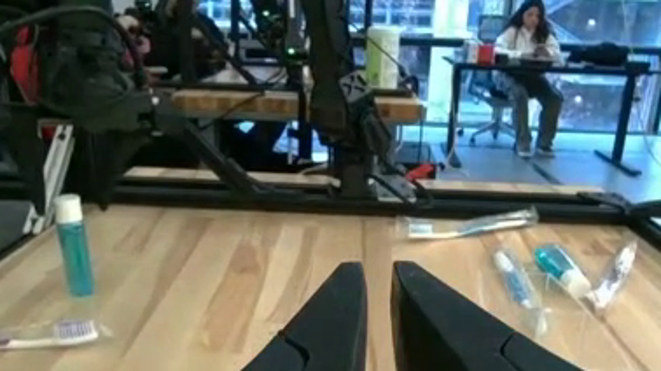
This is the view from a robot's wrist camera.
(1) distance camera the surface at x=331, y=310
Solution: Relative to the camera, the surface at x=331, y=310 sits at a depth of 8.2 cm.
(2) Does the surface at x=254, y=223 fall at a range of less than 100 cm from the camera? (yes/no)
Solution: yes
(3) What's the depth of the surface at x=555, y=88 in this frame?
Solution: The range from the camera to the surface at x=555, y=88 is 424.2 cm.
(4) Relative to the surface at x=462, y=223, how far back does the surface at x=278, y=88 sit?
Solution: The depth gap between the surface at x=462, y=223 and the farther surface at x=278, y=88 is 106.7 cm.
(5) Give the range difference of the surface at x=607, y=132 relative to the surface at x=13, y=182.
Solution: Behind the surface at x=13, y=182, at a greater camera distance, sits the surface at x=607, y=132, by 374.3 cm.
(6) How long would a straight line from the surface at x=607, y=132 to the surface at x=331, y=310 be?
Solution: The Euclidean distance from the surface at x=607, y=132 to the surface at x=331, y=310 measures 497.6 cm.
